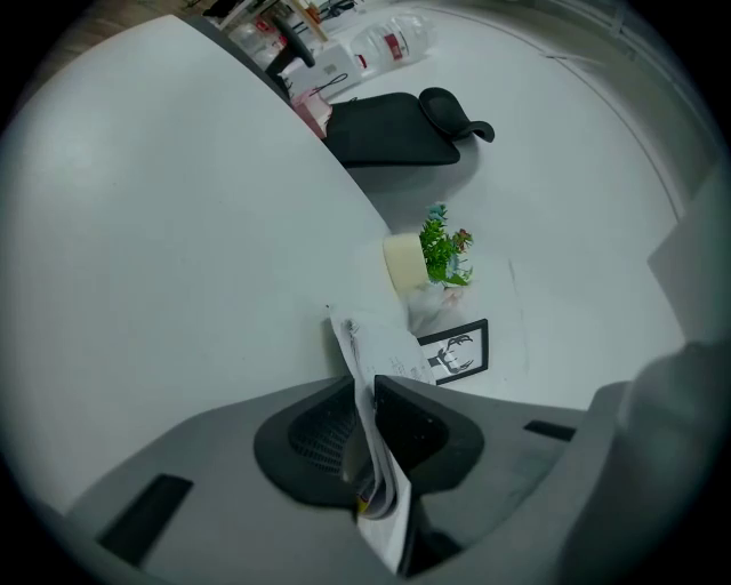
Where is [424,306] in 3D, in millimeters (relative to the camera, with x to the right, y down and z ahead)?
(170, 40, 471)

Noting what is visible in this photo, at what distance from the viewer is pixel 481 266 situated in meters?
0.41

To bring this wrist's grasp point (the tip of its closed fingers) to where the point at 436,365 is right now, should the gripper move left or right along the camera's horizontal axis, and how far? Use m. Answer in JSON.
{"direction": "right", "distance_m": 0.171}

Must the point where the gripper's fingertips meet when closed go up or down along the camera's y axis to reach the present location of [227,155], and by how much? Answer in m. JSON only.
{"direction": "up", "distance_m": 0.140}

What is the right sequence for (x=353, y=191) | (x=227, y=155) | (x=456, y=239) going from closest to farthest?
(x=227, y=155) → (x=353, y=191) → (x=456, y=239)

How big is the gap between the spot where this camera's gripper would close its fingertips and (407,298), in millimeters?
391

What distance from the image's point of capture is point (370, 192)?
55.8 cm

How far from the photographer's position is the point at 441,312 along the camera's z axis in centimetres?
45.1

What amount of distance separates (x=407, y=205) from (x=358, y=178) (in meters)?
0.23

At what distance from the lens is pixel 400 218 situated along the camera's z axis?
20.19 inches

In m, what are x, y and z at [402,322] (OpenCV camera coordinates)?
(0.089, 0.070, 0.388)

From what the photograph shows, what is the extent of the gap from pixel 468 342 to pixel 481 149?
0.62 m

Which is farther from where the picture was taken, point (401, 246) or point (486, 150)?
point (486, 150)

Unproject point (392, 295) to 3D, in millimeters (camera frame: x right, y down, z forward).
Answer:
(57, 6, 343)

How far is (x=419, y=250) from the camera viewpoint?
320 millimetres

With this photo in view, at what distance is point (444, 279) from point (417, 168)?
0.43m

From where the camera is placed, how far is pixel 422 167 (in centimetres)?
48.9

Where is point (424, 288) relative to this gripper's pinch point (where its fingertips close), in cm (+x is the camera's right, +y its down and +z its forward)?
(16.3, -6.5, 36.5)

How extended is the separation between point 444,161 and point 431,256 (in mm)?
244

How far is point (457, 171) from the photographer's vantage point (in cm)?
44.3

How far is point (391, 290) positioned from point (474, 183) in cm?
44.3

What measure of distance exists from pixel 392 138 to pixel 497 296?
499 mm

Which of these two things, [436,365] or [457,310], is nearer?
[436,365]

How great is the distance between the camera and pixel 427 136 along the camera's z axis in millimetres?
351

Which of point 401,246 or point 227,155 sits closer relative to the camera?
point 227,155

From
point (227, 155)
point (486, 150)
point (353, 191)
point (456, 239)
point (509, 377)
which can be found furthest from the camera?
point (486, 150)

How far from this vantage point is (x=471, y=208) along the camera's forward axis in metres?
0.43
